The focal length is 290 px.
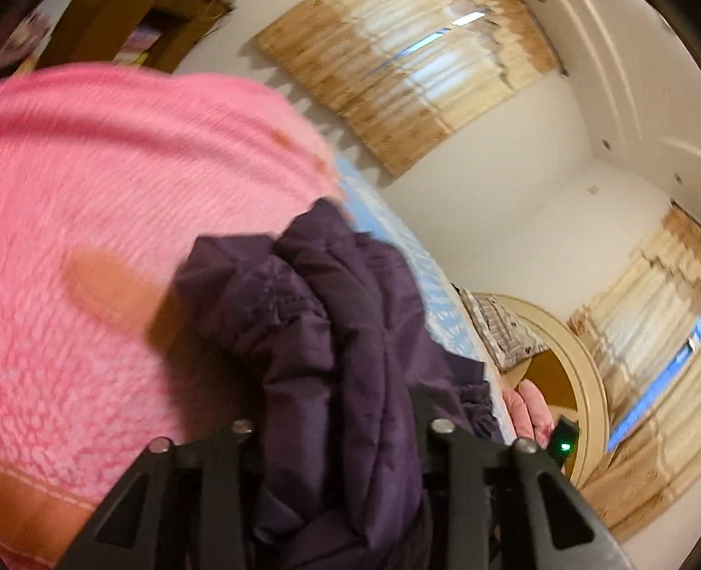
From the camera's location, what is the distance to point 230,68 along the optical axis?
4.226 feet

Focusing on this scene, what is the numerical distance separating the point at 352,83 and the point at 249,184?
1.652 meters

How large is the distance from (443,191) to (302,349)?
2.112 metres

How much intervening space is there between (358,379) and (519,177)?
240.3 centimetres

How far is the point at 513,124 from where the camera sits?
1.611 meters

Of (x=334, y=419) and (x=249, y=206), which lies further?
(x=249, y=206)

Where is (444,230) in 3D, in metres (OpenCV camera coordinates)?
(0.739, -0.431, 2.136)

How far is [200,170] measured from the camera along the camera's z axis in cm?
18.6

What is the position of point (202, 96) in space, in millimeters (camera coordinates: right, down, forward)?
(-176, -233, 256)

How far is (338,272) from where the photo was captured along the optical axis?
4.29 inches

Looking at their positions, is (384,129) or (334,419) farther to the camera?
(384,129)

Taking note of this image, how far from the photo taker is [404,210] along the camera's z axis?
2031 millimetres

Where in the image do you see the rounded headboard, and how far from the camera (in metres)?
[570, 379], 1.089 metres

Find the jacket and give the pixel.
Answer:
(332,336)

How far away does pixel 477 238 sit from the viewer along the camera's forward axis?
2.178 m

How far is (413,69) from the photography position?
138.8cm

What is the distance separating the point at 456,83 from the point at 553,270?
1387mm

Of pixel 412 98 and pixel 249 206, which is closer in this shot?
pixel 249 206

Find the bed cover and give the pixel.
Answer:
(96, 215)

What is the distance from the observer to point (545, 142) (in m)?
1.672
